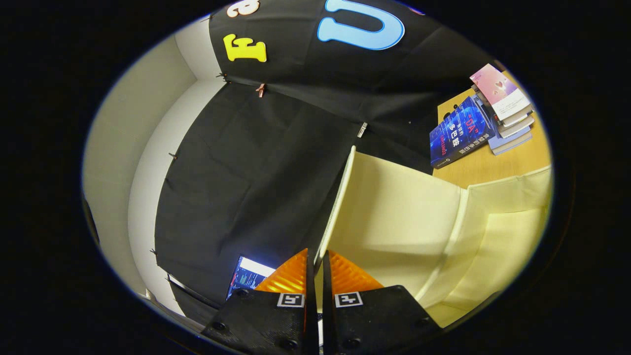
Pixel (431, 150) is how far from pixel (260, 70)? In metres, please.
1.001 m
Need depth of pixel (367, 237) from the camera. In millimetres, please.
164 mm
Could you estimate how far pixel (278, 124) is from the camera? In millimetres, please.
869 mm
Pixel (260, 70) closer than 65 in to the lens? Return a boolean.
true
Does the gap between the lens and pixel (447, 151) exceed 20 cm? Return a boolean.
true
